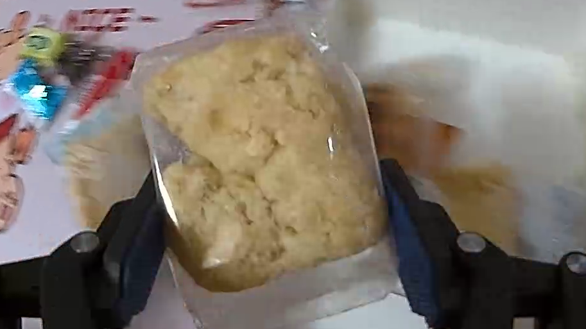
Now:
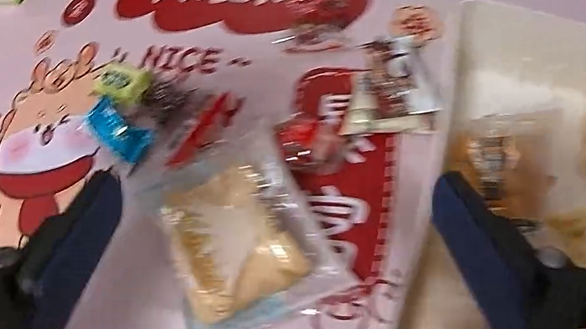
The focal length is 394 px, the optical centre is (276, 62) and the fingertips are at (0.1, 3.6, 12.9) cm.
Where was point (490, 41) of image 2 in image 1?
out of view
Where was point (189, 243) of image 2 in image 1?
[82, 189]
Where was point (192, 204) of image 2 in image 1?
[89, 153]
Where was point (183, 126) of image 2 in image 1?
[90, 81]
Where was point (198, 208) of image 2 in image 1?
[93, 156]
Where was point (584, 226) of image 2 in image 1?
[494, 182]
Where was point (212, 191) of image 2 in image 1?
[105, 140]
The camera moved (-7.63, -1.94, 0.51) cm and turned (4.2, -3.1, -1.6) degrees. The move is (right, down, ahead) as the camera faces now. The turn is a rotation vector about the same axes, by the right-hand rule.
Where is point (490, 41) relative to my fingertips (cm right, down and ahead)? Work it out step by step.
Same point in image 1: out of view, so can't triangulate
Estimated depth: about 30.9 cm
Right of the camera: about 18.8 cm
Down from the camera: about -1.9 cm
Offset = (right, down, depth) - fingertips = (18.8, -1.9, 30.9) - (0.1, 3.6, 12.9) = (18.7, -5.5, 18.0) cm
Between the fingers? no
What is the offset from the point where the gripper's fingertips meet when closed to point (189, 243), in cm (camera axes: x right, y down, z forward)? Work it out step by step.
Same point in image 1: (82, 189)
Lens distortion: too large to triangulate
Estimated depth: about 26.4 cm
Right of the camera: about -6.4 cm
Down from the camera: about 13.4 cm
Offset = (right, down, depth) - fingertips = (-6.4, 13.4, 26.4) - (0.1, 3.6, 12.9) = (-6.5, 9.8, 13.5) cm
Between the fingers? no
